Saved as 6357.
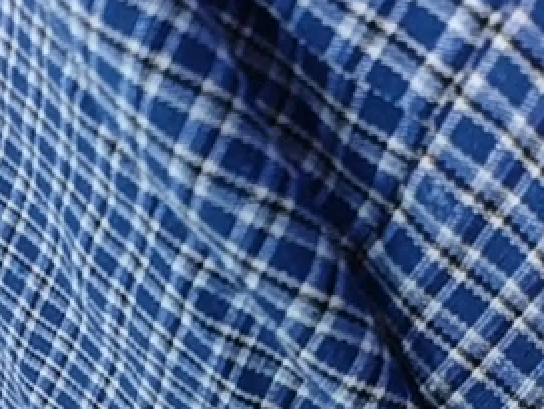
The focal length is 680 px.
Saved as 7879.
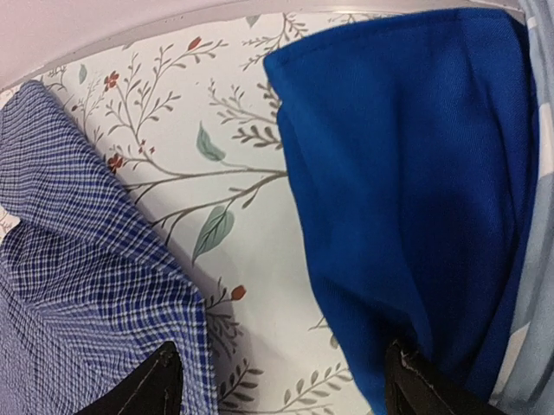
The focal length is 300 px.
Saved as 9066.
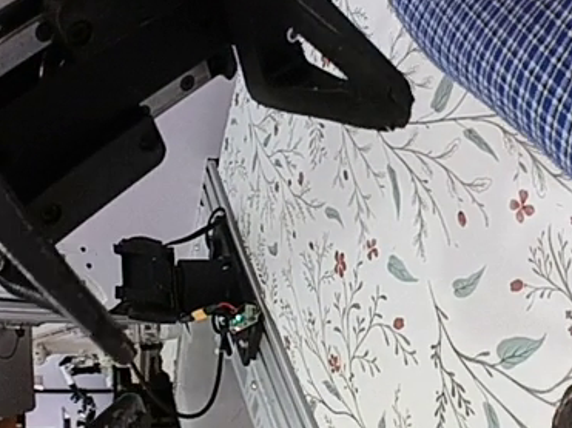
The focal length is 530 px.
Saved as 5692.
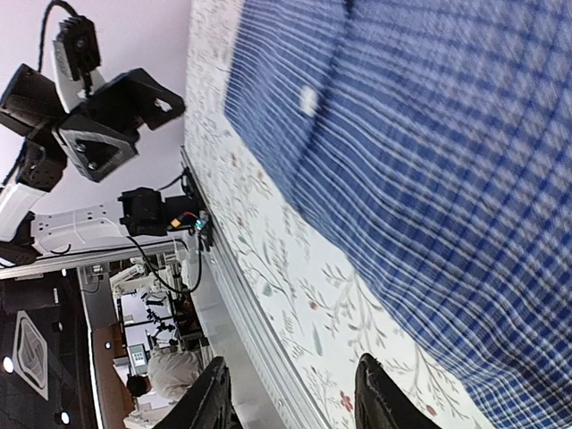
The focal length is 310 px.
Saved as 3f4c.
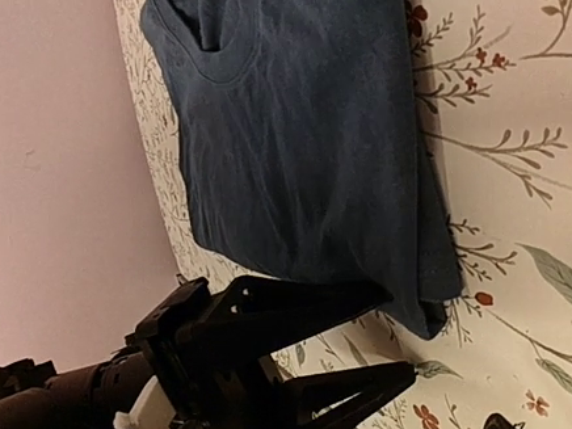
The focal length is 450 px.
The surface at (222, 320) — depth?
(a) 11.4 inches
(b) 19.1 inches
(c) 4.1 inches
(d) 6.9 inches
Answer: d
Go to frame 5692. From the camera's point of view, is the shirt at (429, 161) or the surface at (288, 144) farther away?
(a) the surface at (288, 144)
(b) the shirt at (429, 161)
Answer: a
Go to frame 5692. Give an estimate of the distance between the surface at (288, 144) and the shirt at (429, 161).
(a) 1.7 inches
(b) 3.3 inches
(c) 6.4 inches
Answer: b
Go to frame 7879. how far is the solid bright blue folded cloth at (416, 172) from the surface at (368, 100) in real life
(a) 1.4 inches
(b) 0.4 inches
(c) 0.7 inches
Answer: a
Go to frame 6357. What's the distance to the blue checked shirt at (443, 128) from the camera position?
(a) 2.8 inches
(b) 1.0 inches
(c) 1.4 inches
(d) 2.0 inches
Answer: a
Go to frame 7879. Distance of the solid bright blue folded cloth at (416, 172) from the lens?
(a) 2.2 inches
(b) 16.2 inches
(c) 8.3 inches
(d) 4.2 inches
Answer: d
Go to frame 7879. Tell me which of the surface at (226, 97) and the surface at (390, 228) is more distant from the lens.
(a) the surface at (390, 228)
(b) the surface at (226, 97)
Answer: b
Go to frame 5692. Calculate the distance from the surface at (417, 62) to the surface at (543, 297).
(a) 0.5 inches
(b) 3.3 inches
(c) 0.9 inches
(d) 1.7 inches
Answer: b
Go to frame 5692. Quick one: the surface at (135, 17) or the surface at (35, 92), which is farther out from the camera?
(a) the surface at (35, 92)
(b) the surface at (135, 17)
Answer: b
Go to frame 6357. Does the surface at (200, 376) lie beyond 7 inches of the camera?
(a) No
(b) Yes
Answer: a
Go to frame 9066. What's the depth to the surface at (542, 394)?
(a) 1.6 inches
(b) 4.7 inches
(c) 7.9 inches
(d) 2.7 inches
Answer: c
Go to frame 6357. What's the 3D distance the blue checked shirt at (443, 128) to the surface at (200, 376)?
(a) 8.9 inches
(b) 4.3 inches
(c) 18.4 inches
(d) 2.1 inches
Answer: d
